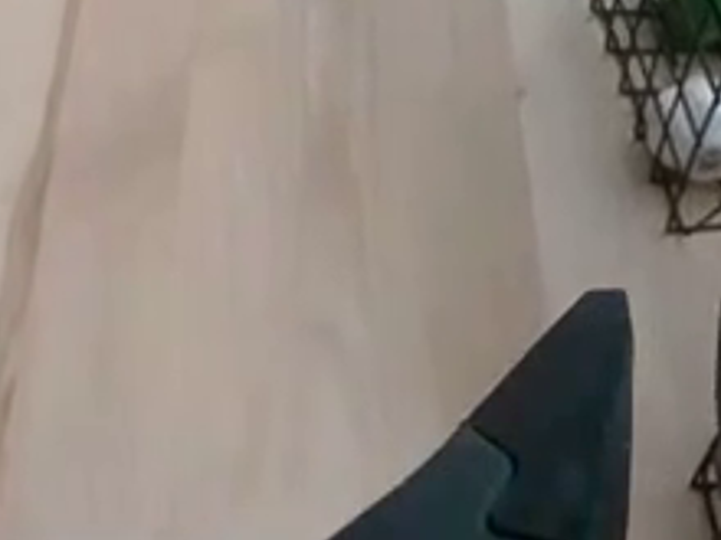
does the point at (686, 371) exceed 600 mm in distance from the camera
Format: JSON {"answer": false}
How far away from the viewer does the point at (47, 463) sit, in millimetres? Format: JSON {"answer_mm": 374}
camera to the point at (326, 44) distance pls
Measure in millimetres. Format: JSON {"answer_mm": 475}
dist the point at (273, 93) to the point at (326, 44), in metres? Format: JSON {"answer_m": 0.037}
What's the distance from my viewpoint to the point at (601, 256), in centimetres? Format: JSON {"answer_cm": 43.3}
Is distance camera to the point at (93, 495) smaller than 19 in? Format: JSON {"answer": true}
